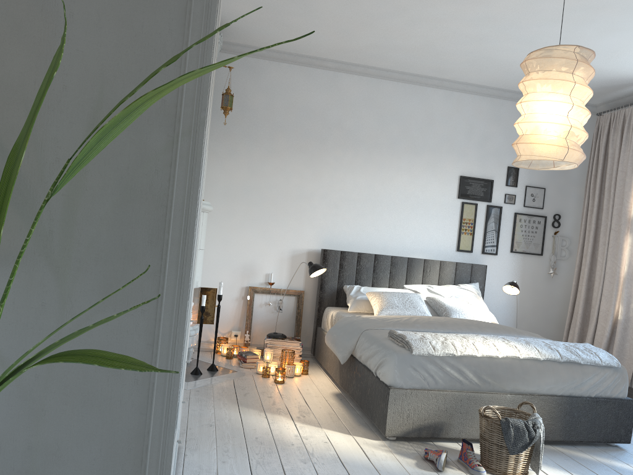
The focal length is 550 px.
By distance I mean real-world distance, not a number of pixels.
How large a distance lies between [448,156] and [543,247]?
1.41m

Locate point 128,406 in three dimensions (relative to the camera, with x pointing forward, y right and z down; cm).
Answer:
(137, -47, 40)

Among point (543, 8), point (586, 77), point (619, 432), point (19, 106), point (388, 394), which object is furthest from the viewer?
point (543, 8)

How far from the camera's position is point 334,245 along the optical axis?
5.30 m

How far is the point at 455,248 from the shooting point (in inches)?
219

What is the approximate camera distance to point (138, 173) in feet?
4.45

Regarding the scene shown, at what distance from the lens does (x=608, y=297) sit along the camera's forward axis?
16.6 ft

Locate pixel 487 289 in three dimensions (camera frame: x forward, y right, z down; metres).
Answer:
(5.64, 1.76, 0.43)

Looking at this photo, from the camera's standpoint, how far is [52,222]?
1.32 meters

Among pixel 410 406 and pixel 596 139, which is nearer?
pixel 410 406

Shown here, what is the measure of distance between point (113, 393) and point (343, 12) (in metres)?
3.49

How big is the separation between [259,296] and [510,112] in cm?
317

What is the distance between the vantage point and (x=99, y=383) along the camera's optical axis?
1.35m

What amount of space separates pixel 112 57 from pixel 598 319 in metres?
5.08

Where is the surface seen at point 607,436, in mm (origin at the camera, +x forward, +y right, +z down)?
(3435, 1823, 1186)

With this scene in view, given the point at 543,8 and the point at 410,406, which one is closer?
the point at 410,406

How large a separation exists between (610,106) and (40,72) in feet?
18.6

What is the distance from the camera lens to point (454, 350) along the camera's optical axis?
324 cm

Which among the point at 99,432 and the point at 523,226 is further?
the point at 523,226

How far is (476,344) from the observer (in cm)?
334

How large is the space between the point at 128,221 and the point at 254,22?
3538mm

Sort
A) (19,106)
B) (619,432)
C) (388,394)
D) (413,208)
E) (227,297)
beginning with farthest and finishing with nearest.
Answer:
(413,208) > (227,297) > (619,432) > (388,394) > (19,106)

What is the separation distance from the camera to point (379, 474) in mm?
2708
